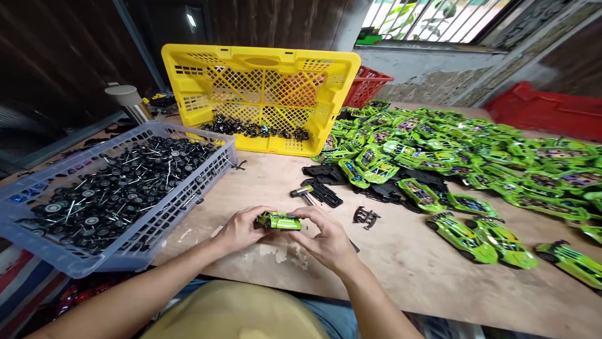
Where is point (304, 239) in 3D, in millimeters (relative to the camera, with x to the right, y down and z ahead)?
(5, 147, 257)

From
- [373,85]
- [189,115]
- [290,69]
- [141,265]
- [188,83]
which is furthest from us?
[373,85]

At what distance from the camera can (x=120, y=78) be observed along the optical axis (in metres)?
0.989

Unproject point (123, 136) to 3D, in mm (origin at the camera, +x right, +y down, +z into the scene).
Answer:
(-473, -119, 322)

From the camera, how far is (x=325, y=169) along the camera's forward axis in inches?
20.80

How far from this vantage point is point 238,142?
1.912 ft

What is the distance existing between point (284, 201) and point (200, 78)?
58.4 centimetres

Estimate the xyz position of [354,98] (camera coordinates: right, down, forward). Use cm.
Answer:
(25.6, -47.2, 86.7)

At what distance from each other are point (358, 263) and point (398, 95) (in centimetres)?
237.6

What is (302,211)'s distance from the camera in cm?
26.5

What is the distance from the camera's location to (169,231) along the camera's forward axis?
0.283 metres

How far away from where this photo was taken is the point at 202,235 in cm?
31.3

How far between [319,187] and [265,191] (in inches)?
6.23

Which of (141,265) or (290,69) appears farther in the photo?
(290,69)

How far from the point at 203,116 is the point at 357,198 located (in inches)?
24.59

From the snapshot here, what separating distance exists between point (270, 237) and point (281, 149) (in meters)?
0.370

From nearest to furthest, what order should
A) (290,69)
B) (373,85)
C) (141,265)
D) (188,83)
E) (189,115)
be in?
(141,265), (188,83), (189,115), (290,69), (373,85)

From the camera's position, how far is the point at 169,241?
28.7 centimetres

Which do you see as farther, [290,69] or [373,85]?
[373,85]

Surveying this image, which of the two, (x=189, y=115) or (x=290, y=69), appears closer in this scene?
(x=189, y=115)

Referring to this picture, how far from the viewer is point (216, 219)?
0.346 m

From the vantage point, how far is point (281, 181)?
0.474 m

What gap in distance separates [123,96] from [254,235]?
0.596 m
